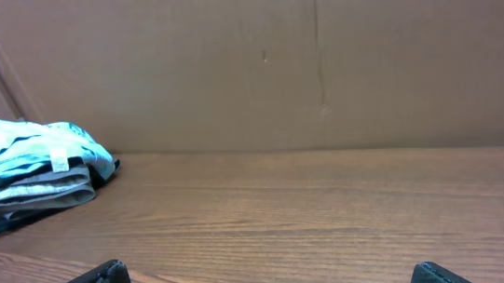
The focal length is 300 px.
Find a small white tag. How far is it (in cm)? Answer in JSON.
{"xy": [60, 163], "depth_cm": 56.2}
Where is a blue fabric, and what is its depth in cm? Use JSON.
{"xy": [14, 144], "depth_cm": 54.6}
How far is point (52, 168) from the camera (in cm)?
56.0
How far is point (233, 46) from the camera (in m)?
0.574
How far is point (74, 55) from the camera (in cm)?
70.4
